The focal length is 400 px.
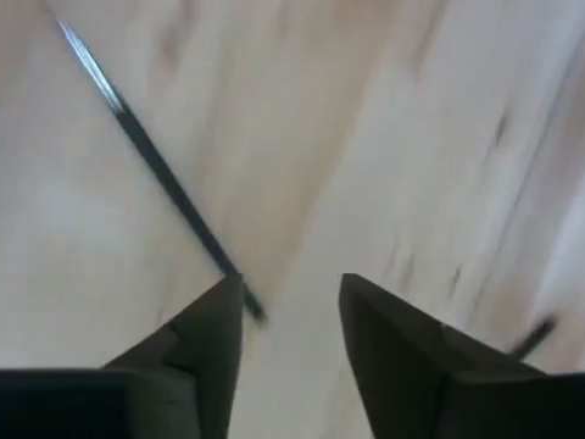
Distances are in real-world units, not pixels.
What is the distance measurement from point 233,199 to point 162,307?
0.050m

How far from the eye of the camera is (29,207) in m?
0.133

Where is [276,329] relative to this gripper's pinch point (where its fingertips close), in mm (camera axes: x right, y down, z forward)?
(-9, 26, 55)

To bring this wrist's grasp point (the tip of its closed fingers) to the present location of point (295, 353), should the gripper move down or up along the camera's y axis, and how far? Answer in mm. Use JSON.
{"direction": "down", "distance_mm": 37}

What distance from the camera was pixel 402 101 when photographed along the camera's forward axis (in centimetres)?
17.8

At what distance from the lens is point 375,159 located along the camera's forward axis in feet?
0.575

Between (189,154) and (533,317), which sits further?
(533,317)

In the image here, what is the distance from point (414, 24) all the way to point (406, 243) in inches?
3.80

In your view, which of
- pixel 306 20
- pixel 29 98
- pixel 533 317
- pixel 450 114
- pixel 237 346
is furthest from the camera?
pixel 533 317

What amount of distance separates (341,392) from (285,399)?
26 millimetres

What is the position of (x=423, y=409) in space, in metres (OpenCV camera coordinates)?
(0.021, 0.031, 0.066)

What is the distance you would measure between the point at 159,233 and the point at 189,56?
68 mm

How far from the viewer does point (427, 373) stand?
65mm

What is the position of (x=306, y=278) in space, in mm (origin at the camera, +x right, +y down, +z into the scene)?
(6, 25, 168)

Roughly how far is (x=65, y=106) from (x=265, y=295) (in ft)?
0.340

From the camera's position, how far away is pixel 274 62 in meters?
0.158

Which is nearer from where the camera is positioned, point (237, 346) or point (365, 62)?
point (237, 346)

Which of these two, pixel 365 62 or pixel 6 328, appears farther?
pixel 365 62

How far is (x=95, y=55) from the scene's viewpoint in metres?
0.137

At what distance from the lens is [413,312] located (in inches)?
3.25

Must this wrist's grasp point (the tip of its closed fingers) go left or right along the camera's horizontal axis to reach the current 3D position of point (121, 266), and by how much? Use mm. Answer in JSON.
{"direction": "left", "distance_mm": 66}

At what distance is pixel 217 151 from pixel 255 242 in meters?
0.039

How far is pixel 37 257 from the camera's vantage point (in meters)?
0.134

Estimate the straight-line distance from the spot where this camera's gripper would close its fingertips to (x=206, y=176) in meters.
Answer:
0.067

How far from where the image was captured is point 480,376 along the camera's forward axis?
0.058 m

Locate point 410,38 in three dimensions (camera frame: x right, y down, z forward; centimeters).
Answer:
(5.1, -7.9, 17.7)

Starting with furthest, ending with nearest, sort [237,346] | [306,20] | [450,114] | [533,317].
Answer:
[533,317]
[450,114]
[306,20]
[237,346]
